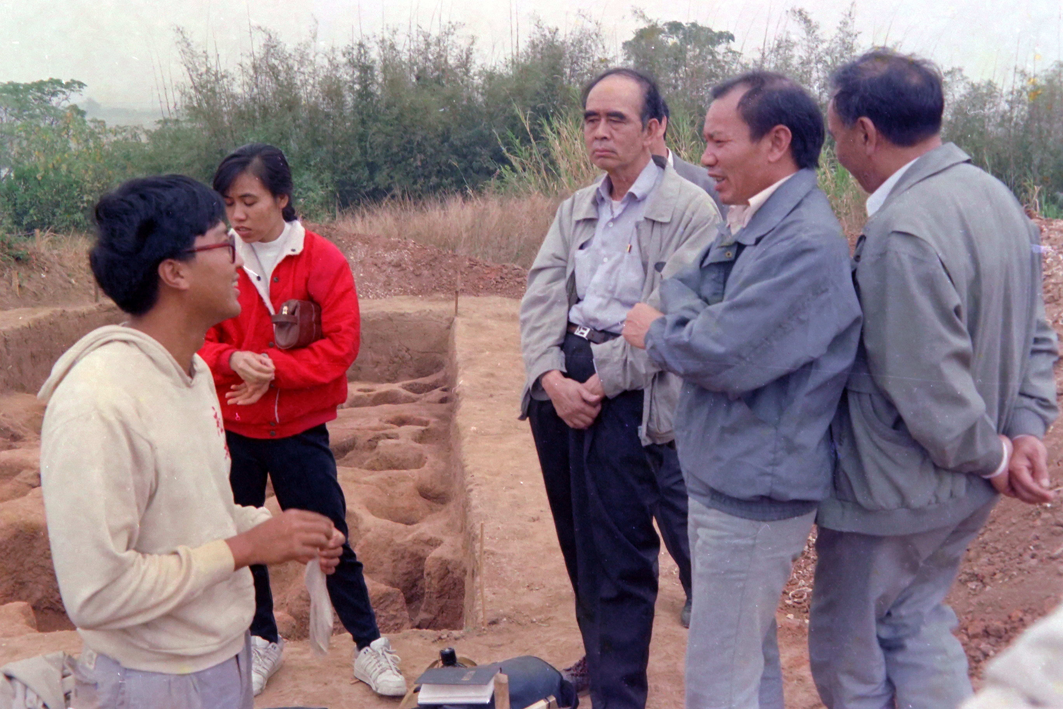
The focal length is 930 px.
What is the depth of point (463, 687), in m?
2.395
